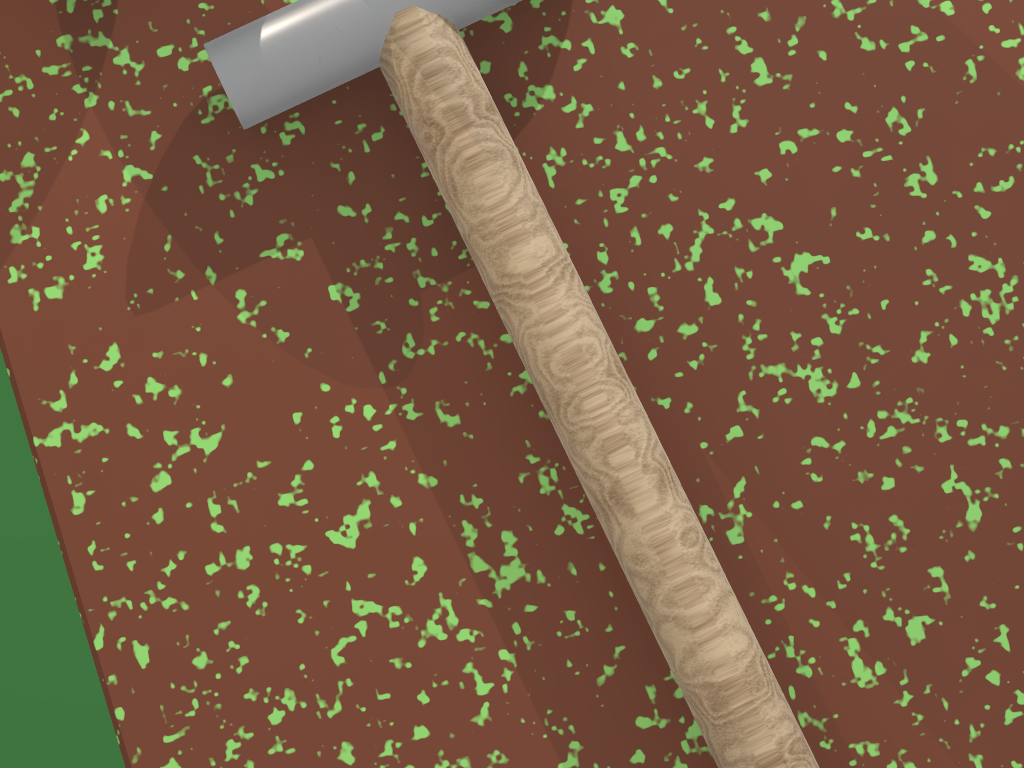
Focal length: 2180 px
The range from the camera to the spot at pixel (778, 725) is 0.587 metres.
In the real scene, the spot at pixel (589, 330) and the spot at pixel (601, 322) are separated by 0.011 metres, point to point.
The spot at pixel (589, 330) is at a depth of 0.601 metres.
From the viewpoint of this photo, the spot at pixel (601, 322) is 0.610 metres away.
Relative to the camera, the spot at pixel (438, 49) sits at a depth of 0.609 metres.
